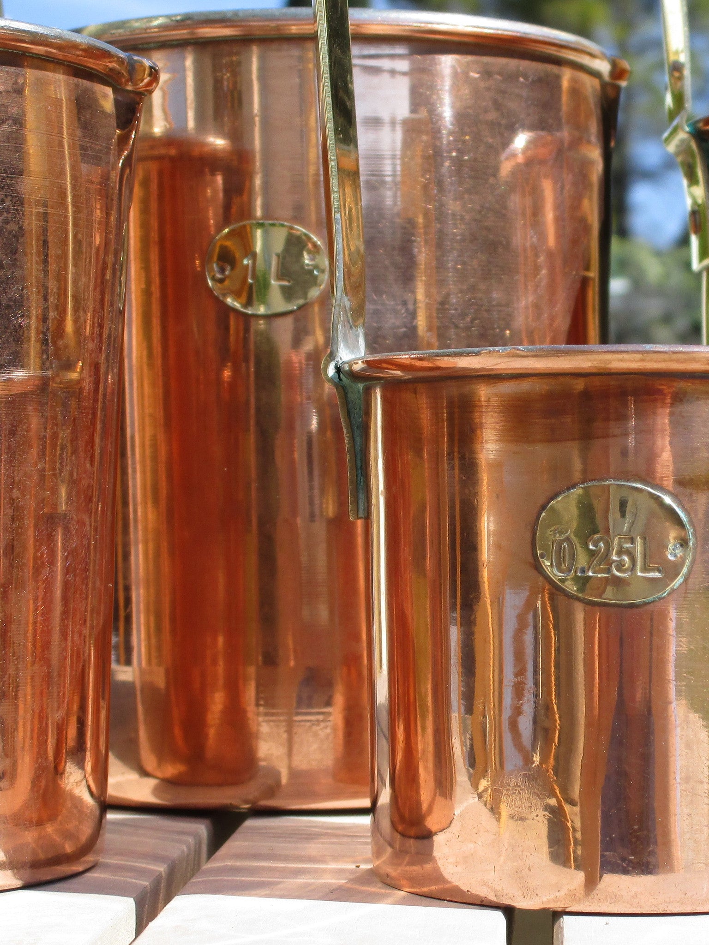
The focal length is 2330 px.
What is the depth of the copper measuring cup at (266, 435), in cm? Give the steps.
Edge pixels: (356, 9), (356, 806)
Actual size ~ 13.3 cm
Apparent size = 806 - 9 = 797 px
Depth = focal length * actual size / apparent size = 2330 * 13.3 / 797 = 38.9 cm
